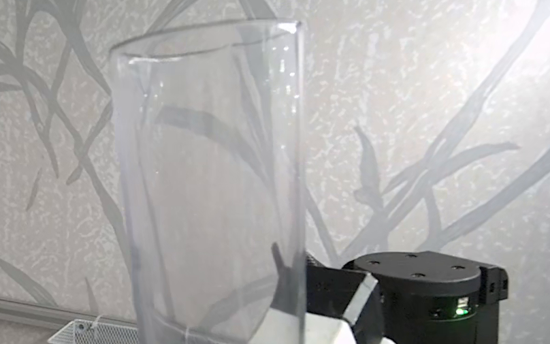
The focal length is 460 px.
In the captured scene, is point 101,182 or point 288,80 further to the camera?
point 101,182

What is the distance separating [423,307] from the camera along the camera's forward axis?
0.24 m

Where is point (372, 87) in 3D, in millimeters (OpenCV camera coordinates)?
(117, -99, 692)

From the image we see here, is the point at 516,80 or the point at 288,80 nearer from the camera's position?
the point at 288,80

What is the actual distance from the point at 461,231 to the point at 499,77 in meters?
0.18

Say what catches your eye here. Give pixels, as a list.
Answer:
- glass (218, 259)

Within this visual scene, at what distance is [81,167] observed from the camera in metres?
0.71

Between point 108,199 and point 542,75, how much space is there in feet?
1.92

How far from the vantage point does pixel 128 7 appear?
70.2cm

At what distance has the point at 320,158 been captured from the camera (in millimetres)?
694

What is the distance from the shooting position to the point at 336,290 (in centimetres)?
17.3

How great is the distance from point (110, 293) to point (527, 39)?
0.64 m

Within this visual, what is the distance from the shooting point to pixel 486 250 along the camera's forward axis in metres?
0.69

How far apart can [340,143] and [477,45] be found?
185 millimetres

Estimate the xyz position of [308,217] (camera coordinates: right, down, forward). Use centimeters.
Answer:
(4.1, 6.4, 69.5)

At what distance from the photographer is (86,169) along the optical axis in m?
0.71

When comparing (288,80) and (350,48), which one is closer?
(288,80)

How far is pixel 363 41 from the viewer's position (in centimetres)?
69.1
